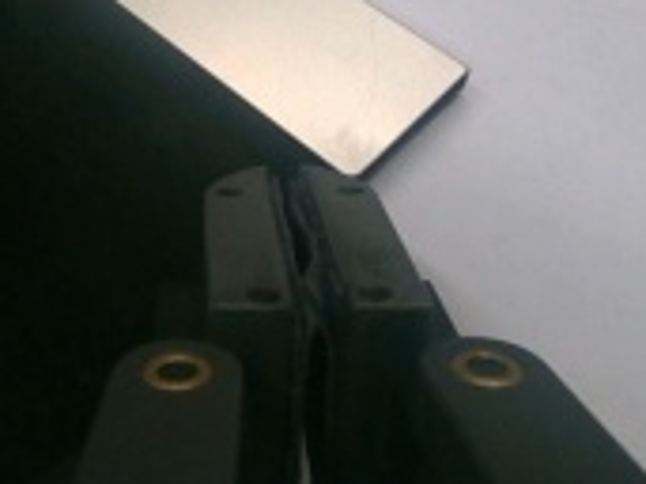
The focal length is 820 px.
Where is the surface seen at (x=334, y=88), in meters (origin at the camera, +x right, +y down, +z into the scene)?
(0.001, -0.022, 0.118)

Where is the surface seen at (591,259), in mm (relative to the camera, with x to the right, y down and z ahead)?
(37, 2, 122)

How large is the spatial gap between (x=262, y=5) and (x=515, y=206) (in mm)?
48

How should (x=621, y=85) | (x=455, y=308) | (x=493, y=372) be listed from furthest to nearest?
(x=621, y=85) → (x=455, y=308) → (x=493, y=372)

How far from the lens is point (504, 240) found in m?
0.123

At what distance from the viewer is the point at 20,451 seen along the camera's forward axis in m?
0.082

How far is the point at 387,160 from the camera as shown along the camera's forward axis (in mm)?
127

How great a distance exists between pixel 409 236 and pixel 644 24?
6.0 centimetres

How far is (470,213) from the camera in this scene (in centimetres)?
12.4

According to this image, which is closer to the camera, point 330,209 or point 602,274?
point 330,209

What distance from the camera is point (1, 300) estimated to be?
88 millimetres

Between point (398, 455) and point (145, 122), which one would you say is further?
point (145, 122)

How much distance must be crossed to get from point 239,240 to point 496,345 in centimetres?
2.7

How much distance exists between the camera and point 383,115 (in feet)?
0.421

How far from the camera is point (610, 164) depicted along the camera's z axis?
130 mm

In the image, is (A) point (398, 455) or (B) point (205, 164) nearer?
(A) point (398, 455)

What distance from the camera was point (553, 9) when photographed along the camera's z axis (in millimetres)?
144

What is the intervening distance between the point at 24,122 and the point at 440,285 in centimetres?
6.1

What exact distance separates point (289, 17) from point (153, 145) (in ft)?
0.113

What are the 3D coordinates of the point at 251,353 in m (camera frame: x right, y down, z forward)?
(-0.007, 0.010, 0.074)

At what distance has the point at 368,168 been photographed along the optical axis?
0.123 meters

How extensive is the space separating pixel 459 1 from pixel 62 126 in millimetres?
75

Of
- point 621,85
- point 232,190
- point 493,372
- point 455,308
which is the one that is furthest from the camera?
point 621,85
